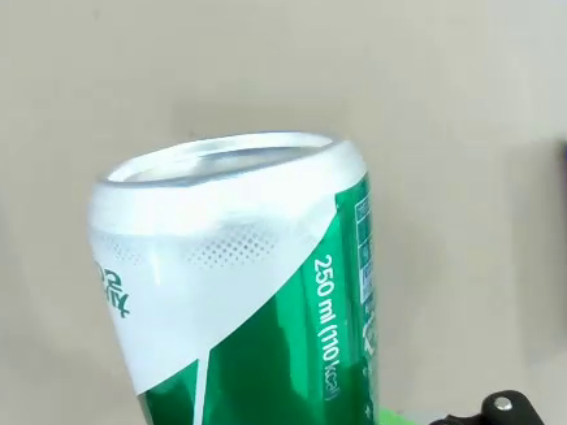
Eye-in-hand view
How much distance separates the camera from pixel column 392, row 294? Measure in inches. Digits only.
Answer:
9.4
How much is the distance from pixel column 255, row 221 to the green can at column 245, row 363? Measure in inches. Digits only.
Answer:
1.0
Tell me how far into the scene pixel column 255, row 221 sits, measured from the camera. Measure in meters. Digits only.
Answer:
0.074
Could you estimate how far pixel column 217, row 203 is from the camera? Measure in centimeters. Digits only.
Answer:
7.4
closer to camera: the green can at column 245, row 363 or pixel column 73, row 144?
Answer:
green can at column 245, row 363
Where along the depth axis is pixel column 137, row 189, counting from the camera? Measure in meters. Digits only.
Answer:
0.076
